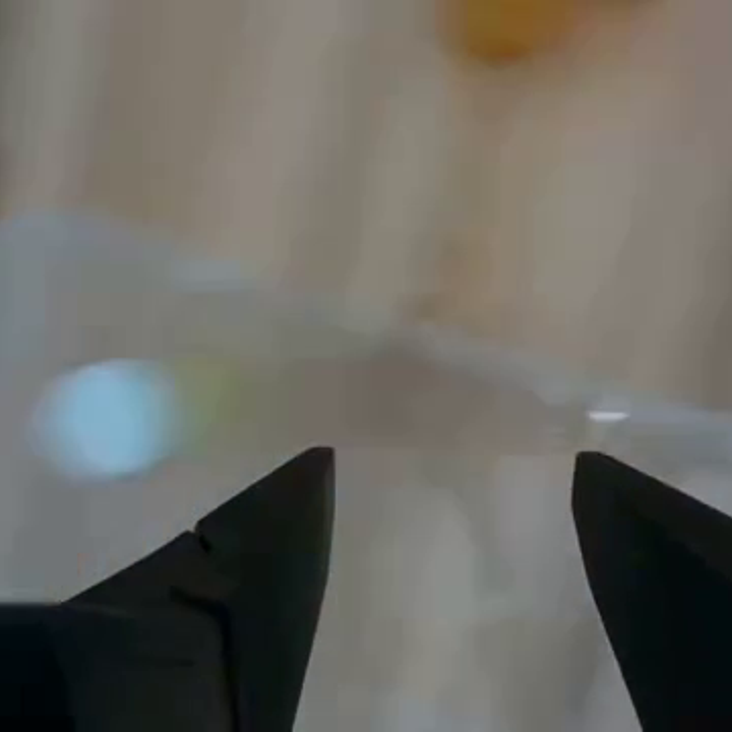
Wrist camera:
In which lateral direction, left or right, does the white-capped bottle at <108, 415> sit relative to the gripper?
left
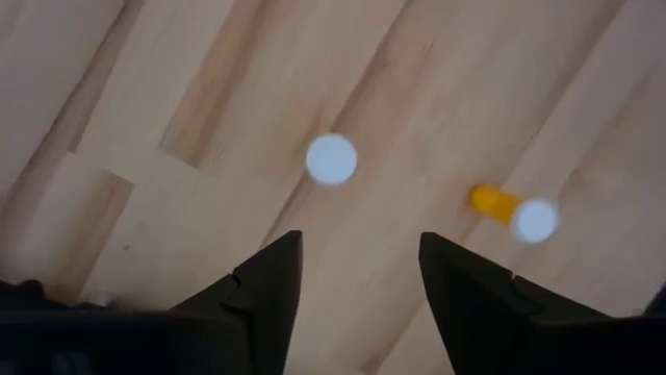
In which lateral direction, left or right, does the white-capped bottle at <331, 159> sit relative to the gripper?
left
